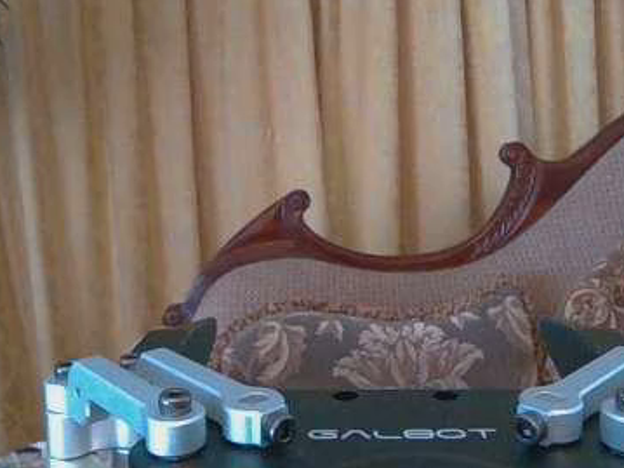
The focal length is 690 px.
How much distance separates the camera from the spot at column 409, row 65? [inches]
Looks like 85.5 in.
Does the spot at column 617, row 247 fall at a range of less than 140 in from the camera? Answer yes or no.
yes
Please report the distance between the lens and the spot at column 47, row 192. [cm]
About 218.5 cm from the camera.
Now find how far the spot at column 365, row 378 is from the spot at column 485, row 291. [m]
Approximately 0.354 m.
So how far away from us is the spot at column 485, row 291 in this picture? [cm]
Its depth is about 155.7 cm.
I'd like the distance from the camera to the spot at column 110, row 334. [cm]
Maybe 228.1 cm.
